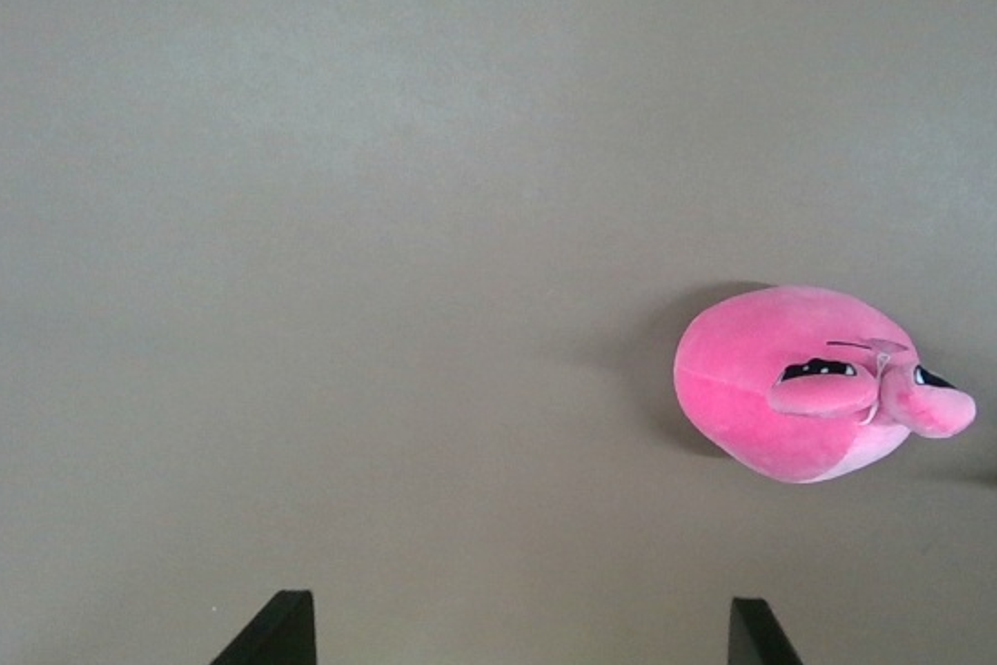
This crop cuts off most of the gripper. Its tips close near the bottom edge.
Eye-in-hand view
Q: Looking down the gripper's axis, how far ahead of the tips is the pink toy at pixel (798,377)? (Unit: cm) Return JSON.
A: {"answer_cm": 27.4}
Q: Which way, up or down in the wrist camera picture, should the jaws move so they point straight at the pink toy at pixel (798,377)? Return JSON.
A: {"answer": "up"}
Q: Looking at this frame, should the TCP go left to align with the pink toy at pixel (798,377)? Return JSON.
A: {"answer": false}
